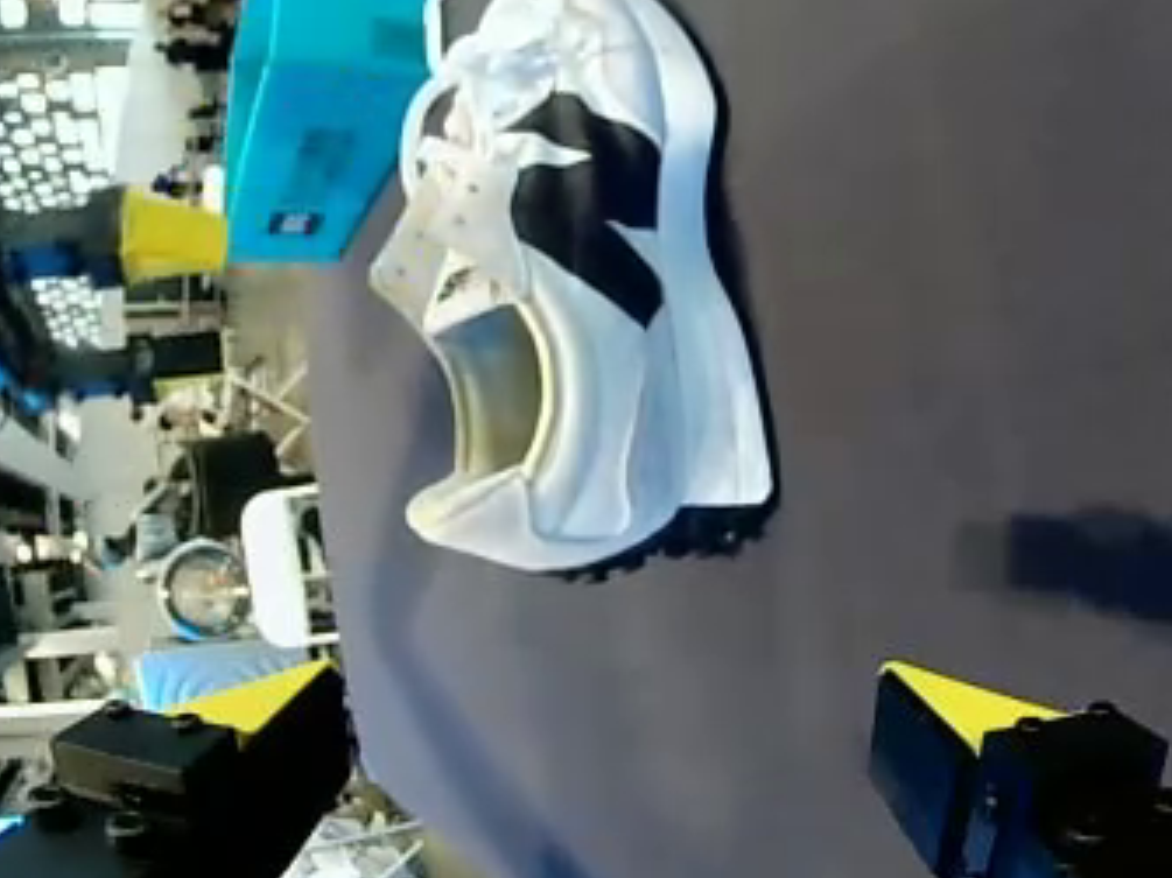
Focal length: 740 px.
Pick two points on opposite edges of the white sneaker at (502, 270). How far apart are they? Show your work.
Physical size ~ 13.5 cm
Edges: (377, 289), (709, 239)
Apparent size = sqrt((709 - 377)**2 + (289 - 239)**2) = 336 px
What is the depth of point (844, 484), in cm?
24.4
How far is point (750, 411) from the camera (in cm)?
27.0
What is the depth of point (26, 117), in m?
4.918
